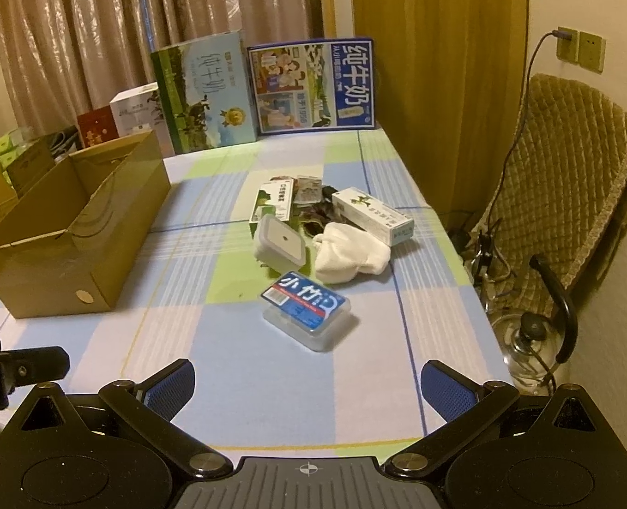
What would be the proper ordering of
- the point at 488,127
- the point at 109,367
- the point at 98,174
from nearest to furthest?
the point at 109,367, the point at 98,174, the point at 488,127

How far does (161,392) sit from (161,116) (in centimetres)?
78.8

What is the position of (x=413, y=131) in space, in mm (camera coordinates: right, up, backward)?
(279, 347, -896)

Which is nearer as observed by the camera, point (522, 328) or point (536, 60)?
point (522, 328)

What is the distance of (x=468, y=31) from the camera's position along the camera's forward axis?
71.0 cm

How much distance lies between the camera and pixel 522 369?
428 mm

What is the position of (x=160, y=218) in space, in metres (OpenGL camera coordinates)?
(-0.267, 0.067, -0.562)

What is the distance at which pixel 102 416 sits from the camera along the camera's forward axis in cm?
7.0

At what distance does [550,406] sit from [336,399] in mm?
238

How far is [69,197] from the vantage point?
22.35 inches

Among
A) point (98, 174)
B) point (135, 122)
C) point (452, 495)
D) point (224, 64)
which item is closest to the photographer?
point (452, 495)

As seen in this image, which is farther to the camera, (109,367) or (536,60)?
(536,60)

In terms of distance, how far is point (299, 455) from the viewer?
9.61 inches

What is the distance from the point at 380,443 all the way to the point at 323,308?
0.449 feet

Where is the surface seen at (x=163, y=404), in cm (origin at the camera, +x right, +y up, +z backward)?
(-4.6, -4.5, -9.1)

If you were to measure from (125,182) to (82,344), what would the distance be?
0.24 metres

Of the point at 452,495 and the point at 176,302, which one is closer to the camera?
the point at 452,495

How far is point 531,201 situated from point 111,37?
75.60 inches

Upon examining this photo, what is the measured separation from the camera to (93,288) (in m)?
0.36

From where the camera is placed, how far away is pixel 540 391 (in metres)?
0.39

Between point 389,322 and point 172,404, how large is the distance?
279 mm

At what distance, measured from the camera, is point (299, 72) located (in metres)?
0.71

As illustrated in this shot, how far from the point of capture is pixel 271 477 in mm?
51
